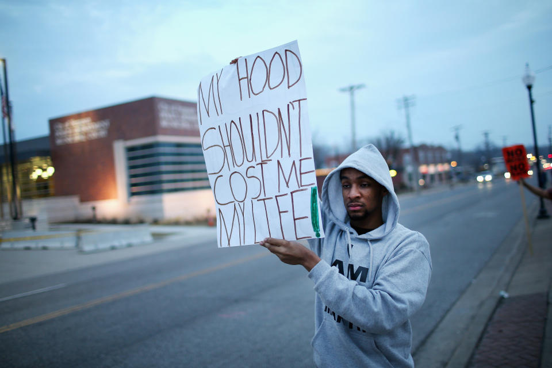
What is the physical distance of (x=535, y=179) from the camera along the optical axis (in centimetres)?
5538

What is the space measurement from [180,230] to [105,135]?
1365 cm

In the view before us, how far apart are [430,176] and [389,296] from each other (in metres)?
75.1

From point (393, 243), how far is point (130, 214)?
29.3m

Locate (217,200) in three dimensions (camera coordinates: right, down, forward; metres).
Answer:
(-0.35, 0.10, 2.36)

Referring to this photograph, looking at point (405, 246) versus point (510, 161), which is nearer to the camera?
point (405, 246)

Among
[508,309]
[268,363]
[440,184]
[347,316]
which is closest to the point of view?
[347,316]

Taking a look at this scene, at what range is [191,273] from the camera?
960 cm

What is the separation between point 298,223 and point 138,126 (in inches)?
1155

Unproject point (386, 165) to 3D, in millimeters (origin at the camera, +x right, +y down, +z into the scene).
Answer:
(605, -103, 2180)

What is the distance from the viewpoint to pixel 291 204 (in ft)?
6.86

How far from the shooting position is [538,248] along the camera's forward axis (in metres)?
9.69

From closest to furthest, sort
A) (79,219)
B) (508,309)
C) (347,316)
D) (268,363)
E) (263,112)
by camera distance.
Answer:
(347,316), (263,112), (268,363), (508,309), (79,219)

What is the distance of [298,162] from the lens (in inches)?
82.0

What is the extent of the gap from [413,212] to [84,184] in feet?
82.6

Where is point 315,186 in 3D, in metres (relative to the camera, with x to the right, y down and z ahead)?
(0.20, 0.01, 2.02)

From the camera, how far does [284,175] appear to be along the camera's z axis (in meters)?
2.12

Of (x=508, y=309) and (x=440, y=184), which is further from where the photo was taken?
(x=440, y=184)

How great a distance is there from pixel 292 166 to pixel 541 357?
3699mm

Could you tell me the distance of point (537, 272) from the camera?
24.3 ft

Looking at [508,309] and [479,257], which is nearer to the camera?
[508,309]

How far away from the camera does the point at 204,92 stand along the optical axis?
8.20 ft

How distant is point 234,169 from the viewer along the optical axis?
233 cm
